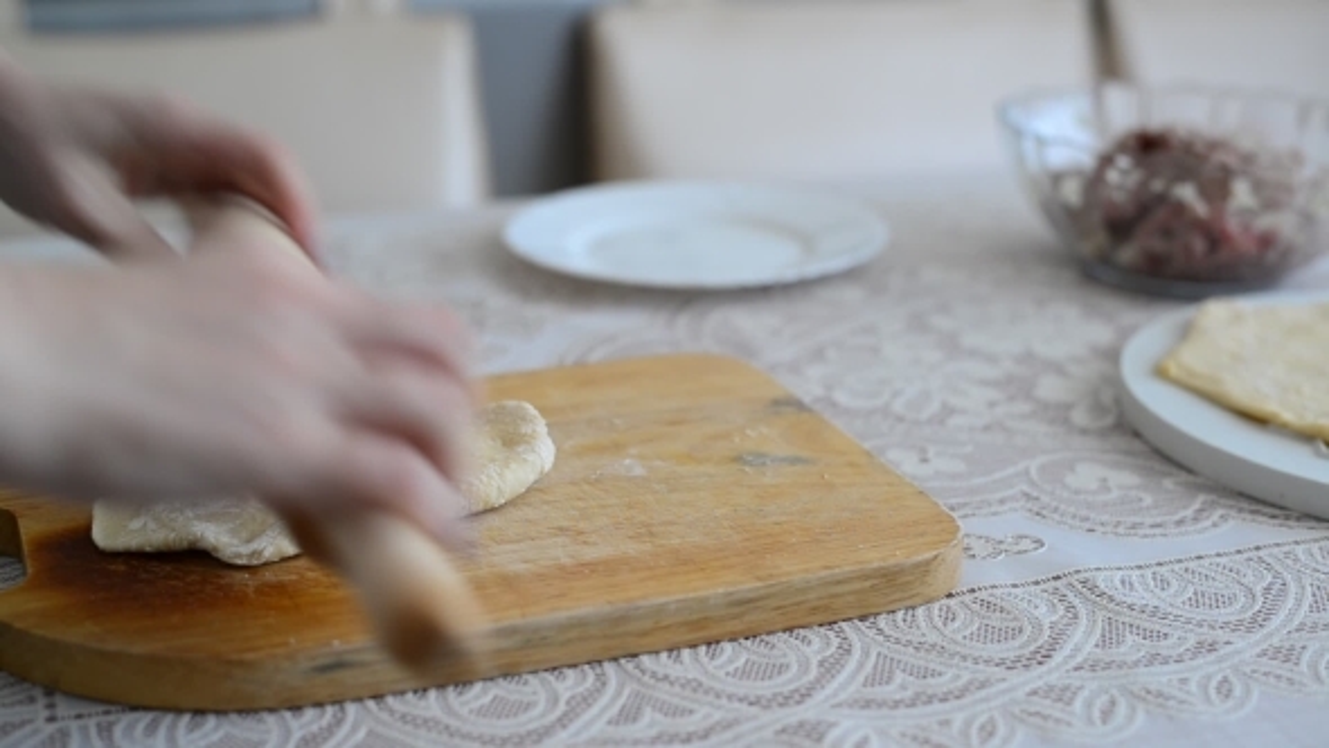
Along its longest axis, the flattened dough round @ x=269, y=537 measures 19.1 cm.
